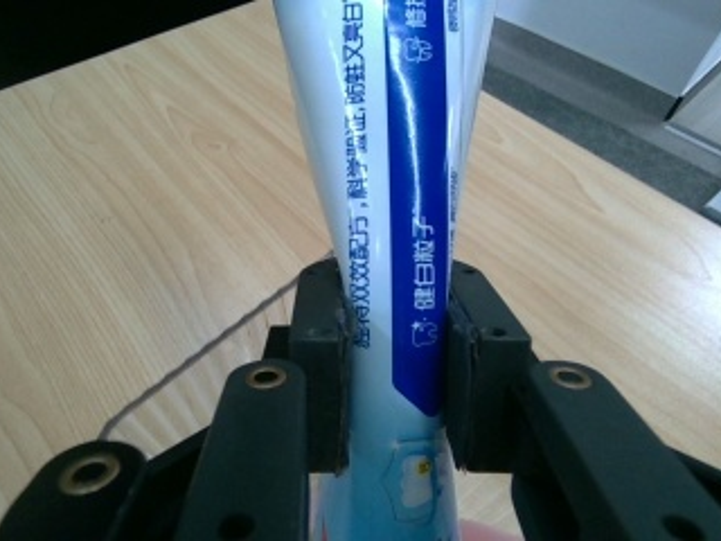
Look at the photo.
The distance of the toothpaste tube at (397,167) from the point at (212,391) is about 19.2 cm.
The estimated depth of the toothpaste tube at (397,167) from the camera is 7.5 cm.
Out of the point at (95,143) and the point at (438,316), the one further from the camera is the point at (95,143).
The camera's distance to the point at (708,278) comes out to 29.0 cm.
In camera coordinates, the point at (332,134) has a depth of 7.5 cm.
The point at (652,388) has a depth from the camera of 24.7 cm.
